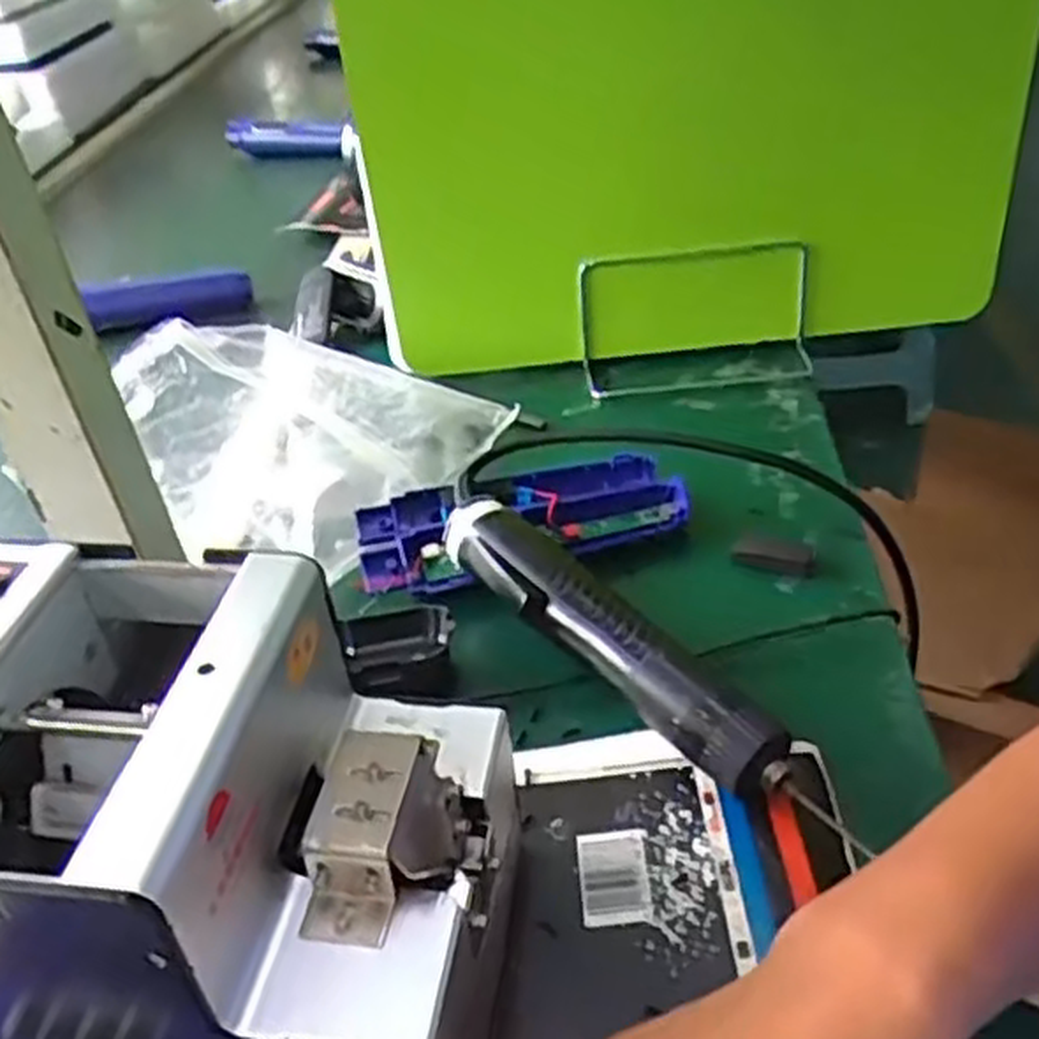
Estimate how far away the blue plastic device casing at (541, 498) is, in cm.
54.8
